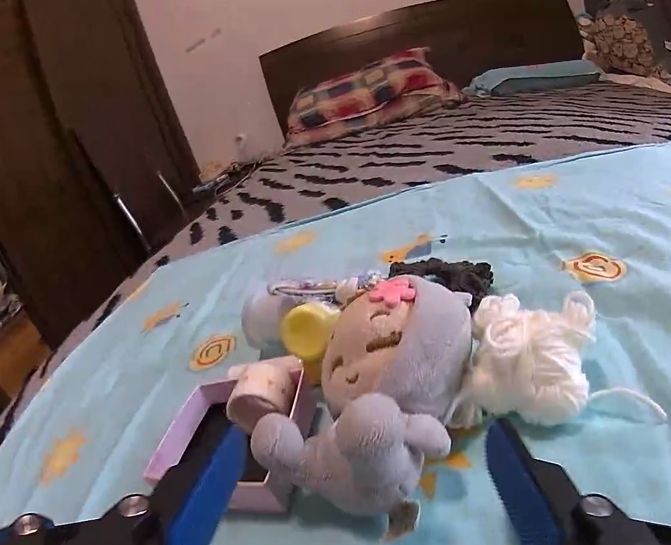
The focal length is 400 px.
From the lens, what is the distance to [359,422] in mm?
111

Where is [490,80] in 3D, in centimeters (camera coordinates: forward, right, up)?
(133.1, 57.1, 75.3)

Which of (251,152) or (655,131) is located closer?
(655,131)

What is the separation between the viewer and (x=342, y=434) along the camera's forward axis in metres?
0.113

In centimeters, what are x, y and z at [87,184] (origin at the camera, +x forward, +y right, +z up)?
(130.4, -94.9, 36.7)

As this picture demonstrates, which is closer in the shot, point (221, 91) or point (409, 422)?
point (409, 422)

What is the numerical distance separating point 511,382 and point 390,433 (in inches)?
2.31

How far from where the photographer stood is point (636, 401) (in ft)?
0.412

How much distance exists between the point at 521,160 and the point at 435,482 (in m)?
0.470

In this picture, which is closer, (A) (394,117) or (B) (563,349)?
(B) (563,349)

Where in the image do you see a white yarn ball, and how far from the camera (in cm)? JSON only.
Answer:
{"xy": [531, 367], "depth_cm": 13.6}

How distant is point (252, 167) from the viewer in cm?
175.3

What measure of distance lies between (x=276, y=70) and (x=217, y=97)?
0.351 m

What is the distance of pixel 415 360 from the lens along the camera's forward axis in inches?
5.65

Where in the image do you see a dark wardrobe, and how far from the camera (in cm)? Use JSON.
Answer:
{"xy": [35, 156], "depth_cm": 109.2}

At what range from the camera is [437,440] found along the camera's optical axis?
5.06 inches

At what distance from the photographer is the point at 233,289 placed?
42.4 centimetres

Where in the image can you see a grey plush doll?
(396, 390)

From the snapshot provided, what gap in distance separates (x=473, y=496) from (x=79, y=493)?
0.249 metres

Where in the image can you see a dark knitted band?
(448, 270)

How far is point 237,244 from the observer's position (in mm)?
574
